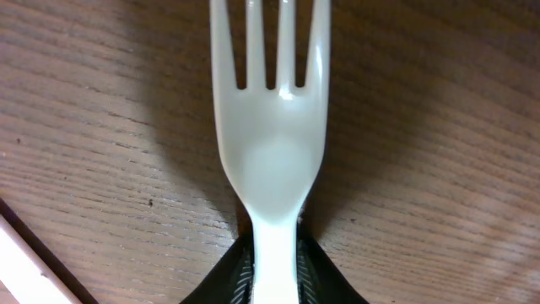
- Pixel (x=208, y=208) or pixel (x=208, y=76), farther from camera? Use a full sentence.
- Given pixel (x=208, y=208) and pixel (x=208, y=76), the farther one from the lens is pixel (x=208, y=208).
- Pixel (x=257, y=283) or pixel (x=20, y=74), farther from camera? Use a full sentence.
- Given pixel (x=257, y=283) and pixel (x=20, y=74), the farther one from the lens is pixel (x=257, y=283).
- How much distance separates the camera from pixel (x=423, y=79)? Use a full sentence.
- In this image, the depth of pixel (x=423, y=79) is roughly 62 mm.
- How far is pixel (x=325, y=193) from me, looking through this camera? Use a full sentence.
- The camera sees pixel (x=325, y=193) at a depth of 81 mm.
